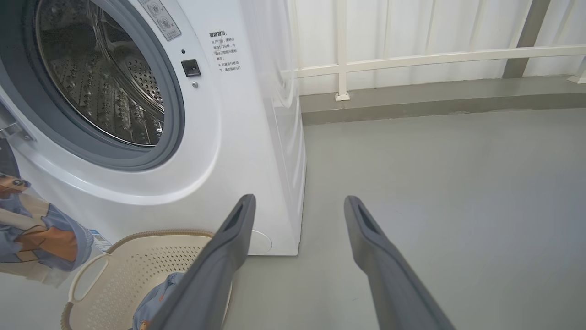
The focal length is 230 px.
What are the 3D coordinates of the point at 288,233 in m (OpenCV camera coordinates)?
(-0.012, 0.149, 0.483)

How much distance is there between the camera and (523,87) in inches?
37.17

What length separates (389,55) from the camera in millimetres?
1001

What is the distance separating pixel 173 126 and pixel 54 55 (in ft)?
1.08

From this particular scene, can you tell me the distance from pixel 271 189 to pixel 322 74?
770 mm

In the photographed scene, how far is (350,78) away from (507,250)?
918mm

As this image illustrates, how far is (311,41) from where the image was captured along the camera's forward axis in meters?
0.98

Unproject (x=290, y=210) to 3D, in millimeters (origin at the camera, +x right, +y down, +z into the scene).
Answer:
(-7, 97, 468)

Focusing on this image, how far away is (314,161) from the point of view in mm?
863

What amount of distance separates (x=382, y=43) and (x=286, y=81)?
726mm

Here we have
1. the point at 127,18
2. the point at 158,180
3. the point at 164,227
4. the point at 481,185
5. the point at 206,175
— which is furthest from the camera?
the point at 481,185

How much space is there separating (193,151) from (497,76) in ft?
4.58

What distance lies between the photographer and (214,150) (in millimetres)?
376

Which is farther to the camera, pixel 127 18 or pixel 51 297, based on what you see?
pixel 51 297

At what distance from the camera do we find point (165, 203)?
1.509 feet

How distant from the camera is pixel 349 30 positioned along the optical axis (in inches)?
37.62

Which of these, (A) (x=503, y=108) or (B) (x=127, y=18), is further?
(A) (x=503, y=108)

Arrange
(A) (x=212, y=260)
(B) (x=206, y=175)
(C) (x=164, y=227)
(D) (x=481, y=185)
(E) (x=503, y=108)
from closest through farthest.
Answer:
1. (A) (x=212, y=260)
2. (B) (x=206, y=175)
3. (C) (x=164, y=227)
4. (D) (x=481, y=185)
5. (E) (x=503, y=108)

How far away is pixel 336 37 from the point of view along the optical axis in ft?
3.14

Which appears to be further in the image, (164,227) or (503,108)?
(503,108)

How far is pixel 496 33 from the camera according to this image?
0.91 meters

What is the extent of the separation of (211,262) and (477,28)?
128.7 centimetres

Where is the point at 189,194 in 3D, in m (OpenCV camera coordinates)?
(-0.203, 0.060, 0.436)
